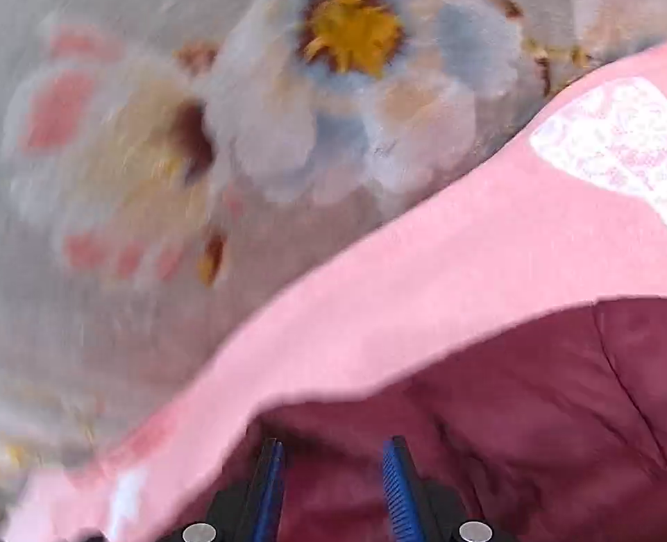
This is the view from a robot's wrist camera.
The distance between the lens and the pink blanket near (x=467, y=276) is 250 millimetres.
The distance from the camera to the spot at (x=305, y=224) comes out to 331 millimetres.
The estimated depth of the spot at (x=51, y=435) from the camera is 440 millimetres.
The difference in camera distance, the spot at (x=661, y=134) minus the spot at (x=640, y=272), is 32 millimetres.
